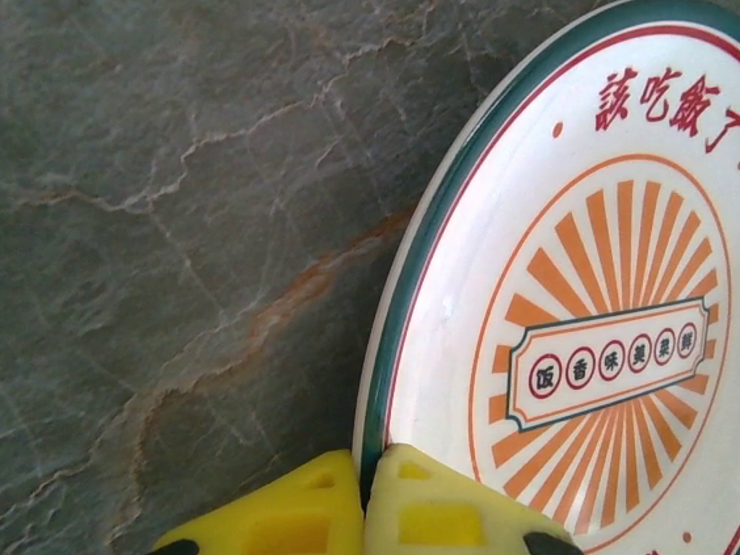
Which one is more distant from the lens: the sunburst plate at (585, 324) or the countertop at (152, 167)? The sunburst plate
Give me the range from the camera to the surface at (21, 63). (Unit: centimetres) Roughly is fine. Approximately 7 cm
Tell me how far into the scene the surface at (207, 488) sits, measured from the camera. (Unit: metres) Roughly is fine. Approximately 0.09 m
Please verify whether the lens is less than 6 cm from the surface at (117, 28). No
